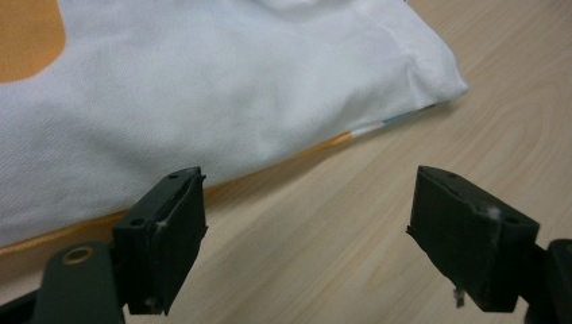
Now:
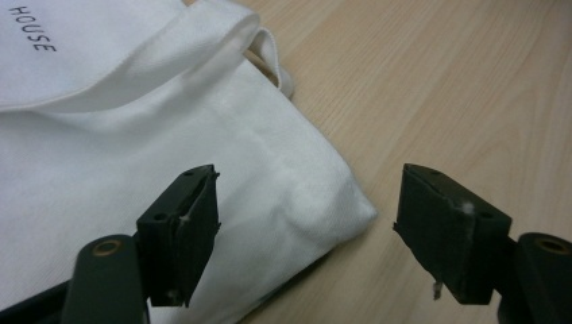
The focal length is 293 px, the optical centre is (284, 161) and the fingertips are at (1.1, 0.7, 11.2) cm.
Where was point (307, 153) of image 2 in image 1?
[427, 41]
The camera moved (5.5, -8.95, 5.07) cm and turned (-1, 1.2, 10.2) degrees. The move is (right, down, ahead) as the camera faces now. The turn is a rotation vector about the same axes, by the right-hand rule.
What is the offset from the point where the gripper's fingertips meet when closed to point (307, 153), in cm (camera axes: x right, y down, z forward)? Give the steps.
Same point in image 1: (427, 41)
Lens distortion: small
With the camera's turn undone = (427, 41) rotated by (1, -1.2, -10.2) degrees = (397, 13)
Parallax in y = 13 - 153 = -140 px
Pixels from centre = 13 - 161 = -148 px
Depth = (focal length * move down - pixels from centre * move ahead) / parallax = (293 * (-8.95) - (-148) * 5.07) / (-140) = (-2622.35 - (-750.36)) / (-140) = -1871.99 / (-140) = 13.4 cm
Right of the camera = (x - centre x) * depth / focal length = (307 - 284) * 13.4 / 293 = 1.1 cm
Down from the camera = (y - centre y) * depth / focal length = (153 - 161) * 13.4 / 293 = -0.4 cm
From the fingertips = (right, down, depth) - fingertips = (1.1, -0.4, 13.4) - (1.1, 0.7, 11.2) = (0.0, -1.1, 2.2) cm
If I closed now, would that point be between the fingertips? no
